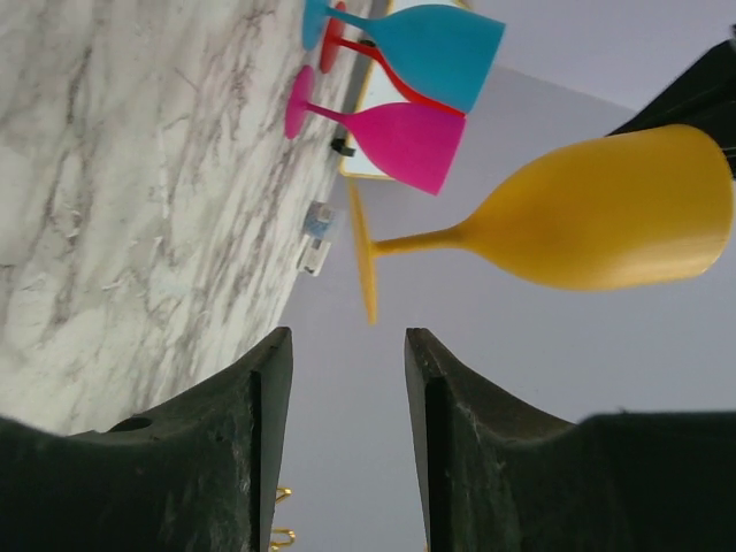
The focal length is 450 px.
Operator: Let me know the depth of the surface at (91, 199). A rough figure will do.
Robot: 206 millimeters
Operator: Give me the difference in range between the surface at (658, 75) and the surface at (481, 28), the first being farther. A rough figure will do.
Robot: 371 millimeters
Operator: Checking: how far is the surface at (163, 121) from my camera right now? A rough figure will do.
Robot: 240 millimeters
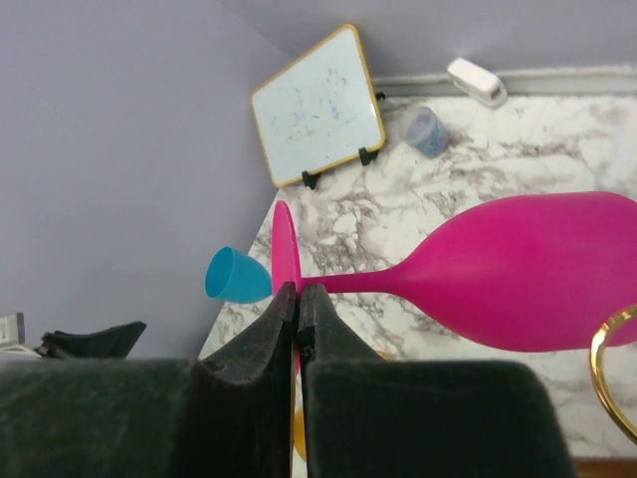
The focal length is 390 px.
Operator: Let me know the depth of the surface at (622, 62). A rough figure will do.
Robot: 439 millimeters
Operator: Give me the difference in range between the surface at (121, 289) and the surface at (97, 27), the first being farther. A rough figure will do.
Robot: 138 millimeters
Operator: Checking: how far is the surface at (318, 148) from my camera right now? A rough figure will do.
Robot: 743 millimeters
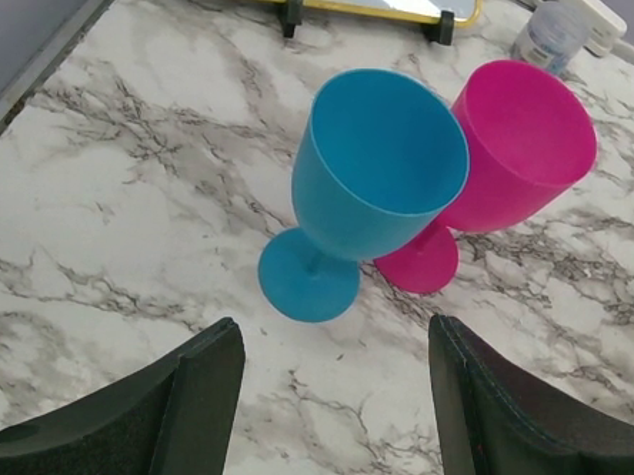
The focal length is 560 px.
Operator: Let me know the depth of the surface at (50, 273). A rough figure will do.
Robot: 366 millimeters
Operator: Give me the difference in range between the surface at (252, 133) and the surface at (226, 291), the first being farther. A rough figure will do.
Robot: 63 millimeters
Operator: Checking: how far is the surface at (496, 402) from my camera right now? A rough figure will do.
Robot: 84 millimeters
